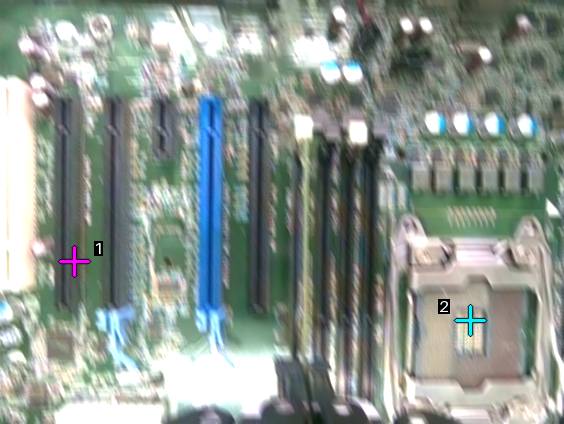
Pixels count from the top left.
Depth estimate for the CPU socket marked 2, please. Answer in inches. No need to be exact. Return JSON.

{"result_in": 8}

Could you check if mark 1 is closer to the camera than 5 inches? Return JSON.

{"result": false}

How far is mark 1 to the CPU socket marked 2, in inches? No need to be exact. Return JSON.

{"result_in": 7}

